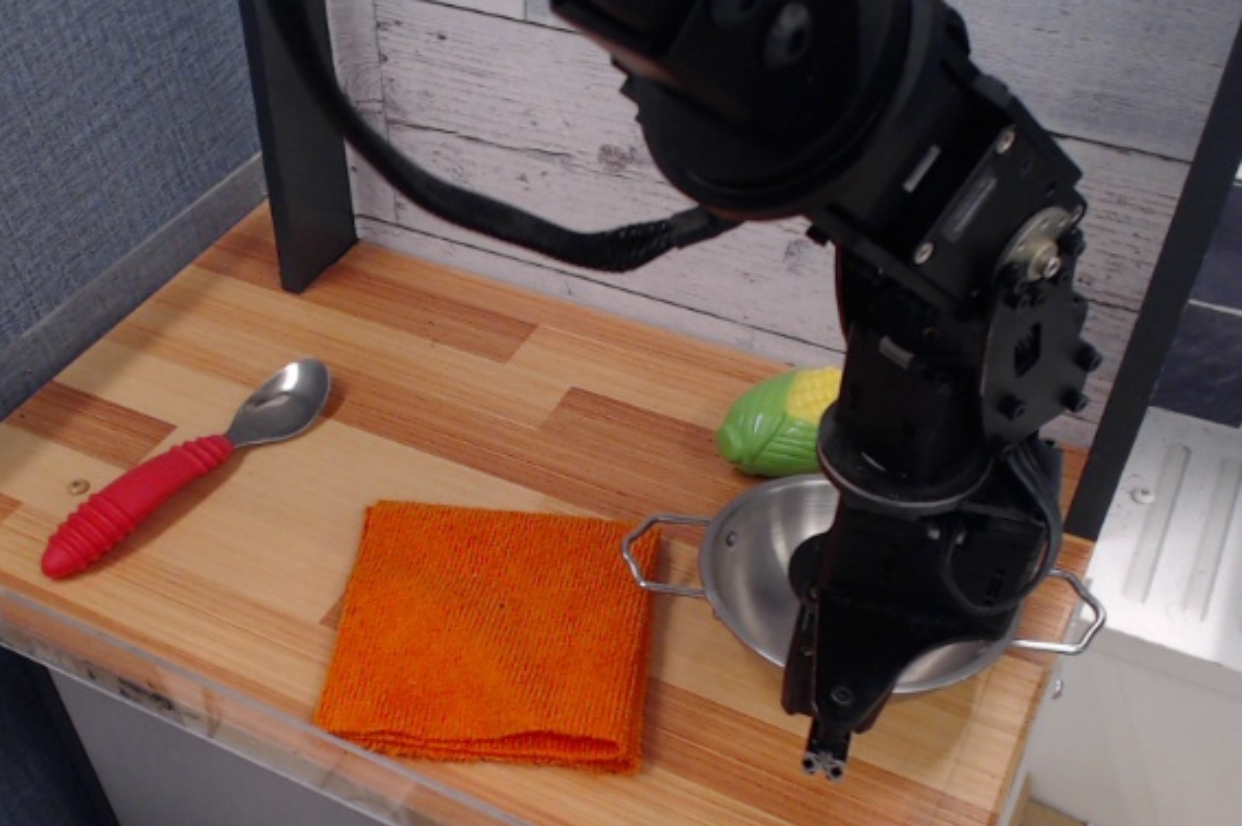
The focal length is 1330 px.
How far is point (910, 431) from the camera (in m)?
0.288
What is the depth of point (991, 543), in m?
0.305
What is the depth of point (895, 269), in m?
0.228
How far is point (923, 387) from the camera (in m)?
0.277
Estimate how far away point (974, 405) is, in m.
0.274
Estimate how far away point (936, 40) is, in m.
0.186
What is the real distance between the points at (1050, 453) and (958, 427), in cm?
3.2
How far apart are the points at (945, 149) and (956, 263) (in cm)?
2.1
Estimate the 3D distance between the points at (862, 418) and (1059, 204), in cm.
6.9
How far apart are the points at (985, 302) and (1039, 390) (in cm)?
3.8
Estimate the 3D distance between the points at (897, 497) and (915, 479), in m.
0.005
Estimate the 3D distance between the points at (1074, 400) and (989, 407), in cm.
3.8
